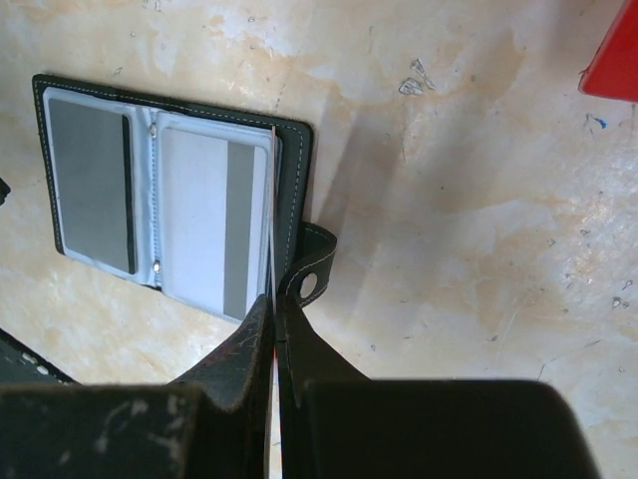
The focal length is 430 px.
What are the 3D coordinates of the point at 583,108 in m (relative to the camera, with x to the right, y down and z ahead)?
(0.081, -0.040, 0.136)

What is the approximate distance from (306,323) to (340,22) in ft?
0.355

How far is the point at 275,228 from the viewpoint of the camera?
184mm

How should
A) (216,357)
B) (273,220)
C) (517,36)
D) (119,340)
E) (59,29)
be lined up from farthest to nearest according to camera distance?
(119,340), (59,29), (273,220), (517,36), (216,357)

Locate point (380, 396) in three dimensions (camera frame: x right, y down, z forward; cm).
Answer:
(0.5, 1.2, 3.3)

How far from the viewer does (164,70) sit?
18.8 centimetres

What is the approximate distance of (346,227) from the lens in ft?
0.592

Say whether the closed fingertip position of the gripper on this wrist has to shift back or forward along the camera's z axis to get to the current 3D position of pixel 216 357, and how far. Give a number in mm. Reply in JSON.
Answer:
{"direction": "back", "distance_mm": 60}

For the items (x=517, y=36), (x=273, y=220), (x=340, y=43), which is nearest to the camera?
(x=517, y=36)

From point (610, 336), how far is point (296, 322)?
0.117 meters

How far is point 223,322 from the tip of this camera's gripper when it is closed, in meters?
0.090

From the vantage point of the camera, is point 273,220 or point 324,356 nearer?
point 324,356

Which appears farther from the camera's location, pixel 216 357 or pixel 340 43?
pixel 340 43

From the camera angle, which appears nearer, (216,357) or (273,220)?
(216,357)

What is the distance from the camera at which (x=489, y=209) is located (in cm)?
15.7

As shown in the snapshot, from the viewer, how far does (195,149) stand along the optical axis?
0.605 feet

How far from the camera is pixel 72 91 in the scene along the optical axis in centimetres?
20.3

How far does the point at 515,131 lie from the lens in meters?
0.145

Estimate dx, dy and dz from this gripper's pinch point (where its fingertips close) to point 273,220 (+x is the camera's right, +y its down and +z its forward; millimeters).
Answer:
(-6, -30, 34)

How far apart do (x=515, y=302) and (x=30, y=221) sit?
279 millimetres

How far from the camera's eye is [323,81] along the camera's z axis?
0.163 m

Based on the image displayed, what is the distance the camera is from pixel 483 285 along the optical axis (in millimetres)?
167

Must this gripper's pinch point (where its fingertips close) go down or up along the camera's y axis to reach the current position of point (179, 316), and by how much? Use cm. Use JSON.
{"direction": "down", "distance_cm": 2.2}

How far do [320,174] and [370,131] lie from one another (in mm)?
27

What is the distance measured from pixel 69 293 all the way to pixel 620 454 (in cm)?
30.2

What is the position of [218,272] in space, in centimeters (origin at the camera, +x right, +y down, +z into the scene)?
(-4.8, 1.6, 20.3)

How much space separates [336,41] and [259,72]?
0.112 feet
